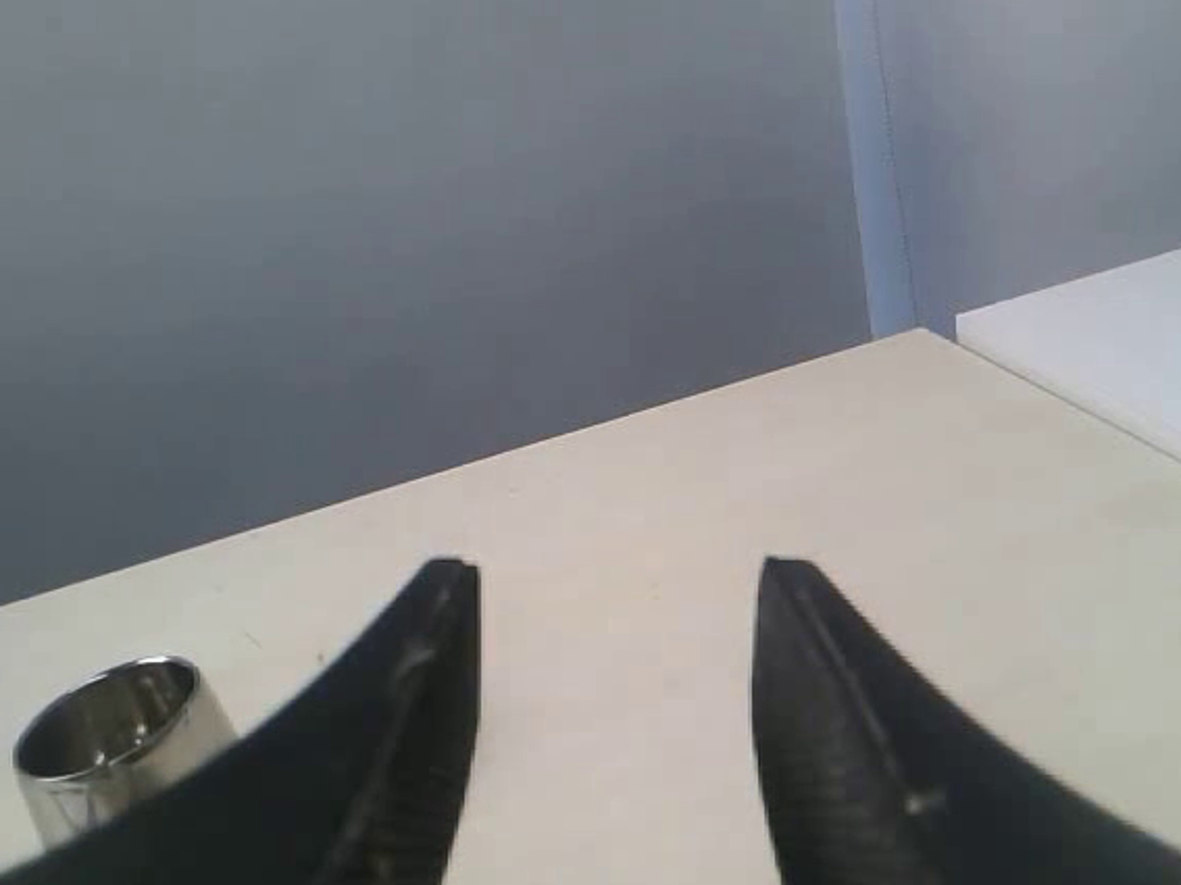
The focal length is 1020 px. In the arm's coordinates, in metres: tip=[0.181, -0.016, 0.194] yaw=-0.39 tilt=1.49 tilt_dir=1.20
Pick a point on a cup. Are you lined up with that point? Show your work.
Cup: pixel (105, 738)
Going straight down, the gripper lands: below the image
Offset right in the image ≈ -0.248 m
Offset up in the image ≈ 0.213 m
Image right, in the arm's axes = (cos(yaw), sin(yaw)) = (cos(-0.39), sin(-0.39)) = (0.925, -0.380)
Image up, in the arm's axes = (-sin(yaw), cos(yaw)) = (0.380, 0.925)
Move = offset right × image right + offset up × image up = -0.248 × (0.925, -0.380) + 0.213 × (0.380, 0.925) = (-0.148, 0.291) m
New position = tip + move = (0.181, -0.016) + (-0.148, 0.291) = (0.033, 0.275) m
Distance to move = √((-0.148)² + 0.291²) = 0.326 m
Lined up (within 0.02 m)? 0.326 ≥ 0.02, so no
